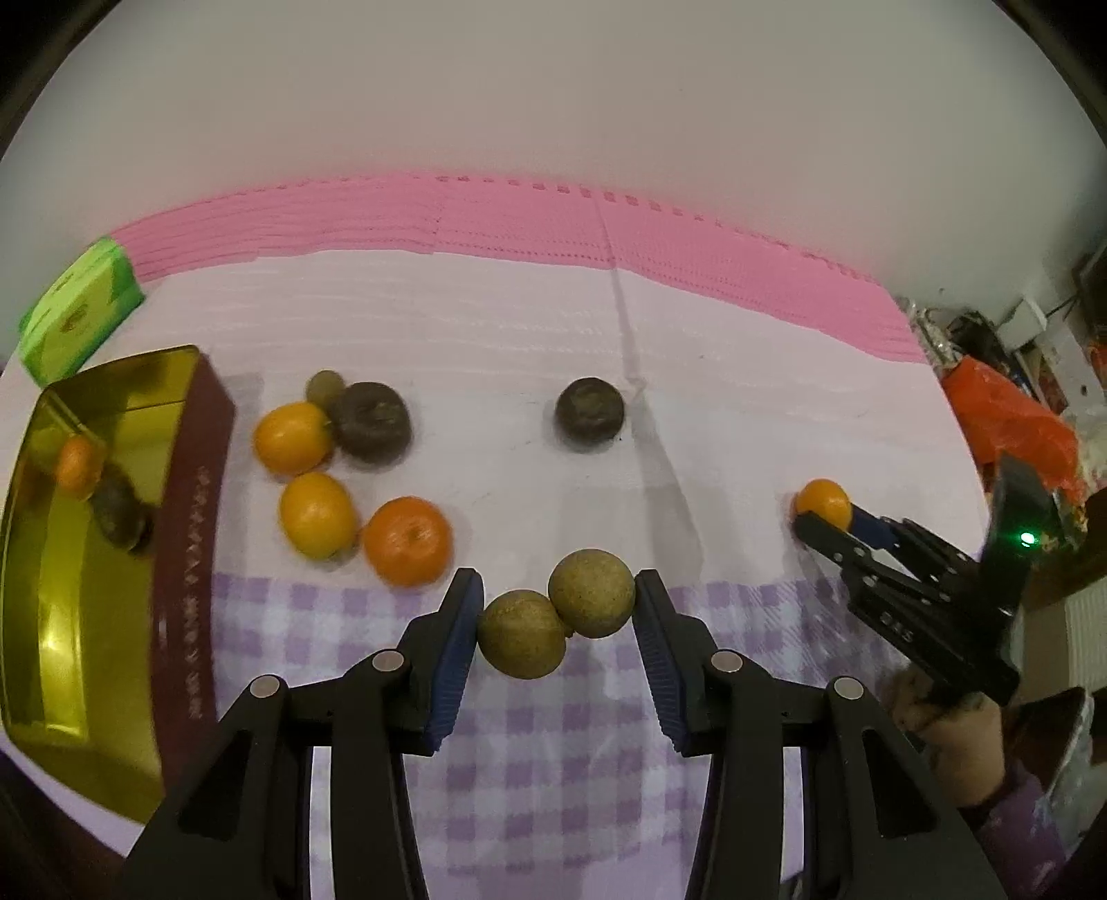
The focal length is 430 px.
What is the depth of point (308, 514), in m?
0.15
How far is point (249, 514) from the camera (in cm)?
17.5
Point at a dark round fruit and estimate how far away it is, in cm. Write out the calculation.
Location: (589, 408)
Edge pixels: (562, 392), (619, 431)
Apparent span = sqrt((619 - 562)**2 + (431 - 392)**2) = 69 px
Physical span ~ 3.7 cm
Depth = focal length * physical span / apparent span = 430 * 3.7 / 69 = 23.1 cm
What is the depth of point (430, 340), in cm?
24.6
